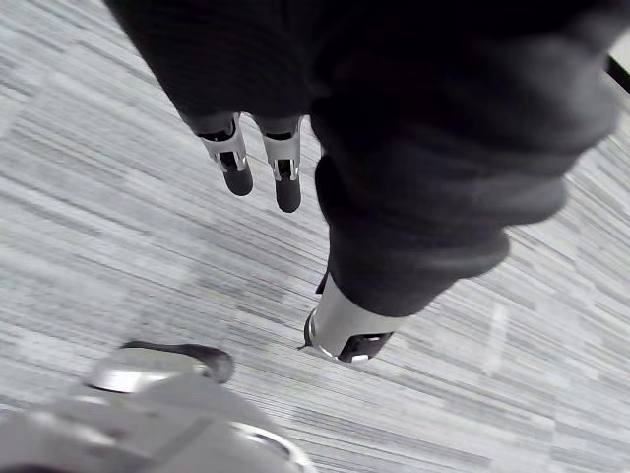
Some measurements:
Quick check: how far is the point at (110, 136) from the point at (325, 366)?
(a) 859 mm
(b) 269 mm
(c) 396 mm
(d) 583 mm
(d) 583 mm
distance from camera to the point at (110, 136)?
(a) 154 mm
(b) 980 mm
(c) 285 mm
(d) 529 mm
(d) 529 mm
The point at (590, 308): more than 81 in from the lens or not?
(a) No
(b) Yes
(a) No
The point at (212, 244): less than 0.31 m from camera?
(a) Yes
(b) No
(b) No
